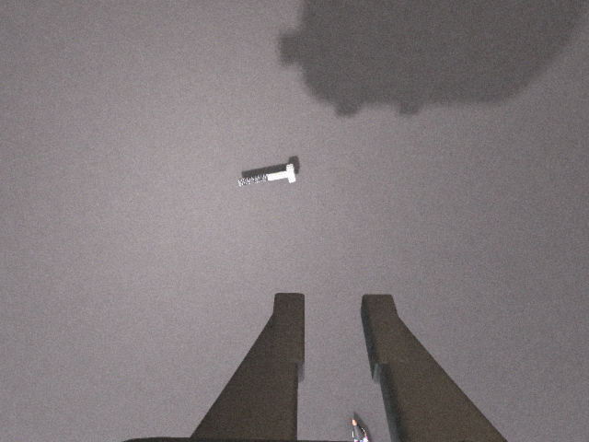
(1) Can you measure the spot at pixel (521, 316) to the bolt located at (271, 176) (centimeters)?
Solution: 20.1
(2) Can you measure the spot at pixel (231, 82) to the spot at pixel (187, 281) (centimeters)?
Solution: 12.8
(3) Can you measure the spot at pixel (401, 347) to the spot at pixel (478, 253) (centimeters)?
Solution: 15.0
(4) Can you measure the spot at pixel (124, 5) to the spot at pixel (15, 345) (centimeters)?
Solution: 25.2
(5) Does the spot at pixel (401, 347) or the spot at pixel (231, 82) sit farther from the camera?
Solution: spot at pixel (231, 82)
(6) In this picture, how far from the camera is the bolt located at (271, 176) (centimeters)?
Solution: 18.2
